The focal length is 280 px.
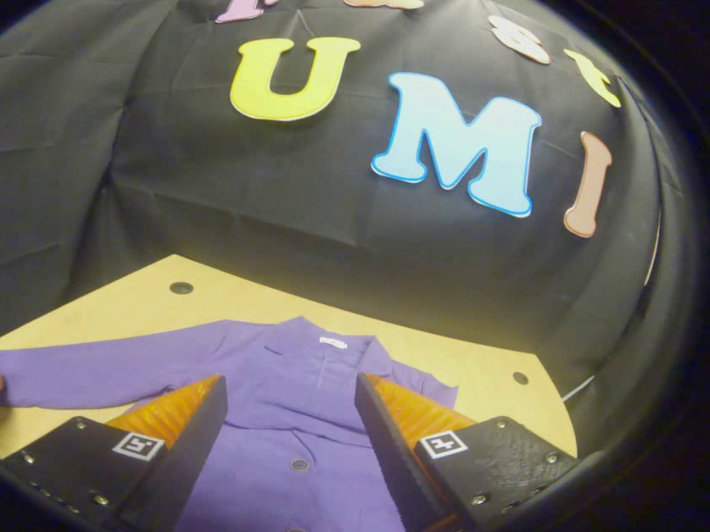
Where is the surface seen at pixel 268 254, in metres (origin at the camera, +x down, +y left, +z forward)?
(-0.030, 0.199, 0.607)

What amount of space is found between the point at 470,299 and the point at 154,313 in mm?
665

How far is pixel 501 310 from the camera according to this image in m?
0.60

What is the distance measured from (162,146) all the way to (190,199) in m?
0.21

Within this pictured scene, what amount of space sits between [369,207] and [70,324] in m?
0.63

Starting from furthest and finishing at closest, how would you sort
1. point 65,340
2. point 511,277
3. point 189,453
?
point 511,277, point 65,340, point 189,453

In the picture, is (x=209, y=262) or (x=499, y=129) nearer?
(x=499, y=129)

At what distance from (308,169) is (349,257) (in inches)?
9.13

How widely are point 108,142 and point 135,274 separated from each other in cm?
58.6

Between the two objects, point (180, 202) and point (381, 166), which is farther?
point (180, 202)

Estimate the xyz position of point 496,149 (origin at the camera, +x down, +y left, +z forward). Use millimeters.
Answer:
(-264, -312, 466)

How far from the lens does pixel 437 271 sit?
578 millimetres

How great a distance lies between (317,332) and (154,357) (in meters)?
0.30

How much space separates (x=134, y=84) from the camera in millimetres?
471

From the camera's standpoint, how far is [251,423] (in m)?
0.26

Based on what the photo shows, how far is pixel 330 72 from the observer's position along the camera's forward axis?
460 mm

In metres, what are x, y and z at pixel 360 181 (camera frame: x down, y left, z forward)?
(-0.194, -0.018, 0.536)

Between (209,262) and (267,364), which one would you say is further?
(209,262)

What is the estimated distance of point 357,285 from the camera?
61.1 centimetres

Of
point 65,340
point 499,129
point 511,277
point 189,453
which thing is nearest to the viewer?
point 189,453

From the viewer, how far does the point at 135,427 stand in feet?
0.20

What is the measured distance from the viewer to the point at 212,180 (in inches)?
22.06

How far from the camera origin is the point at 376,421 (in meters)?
0.10
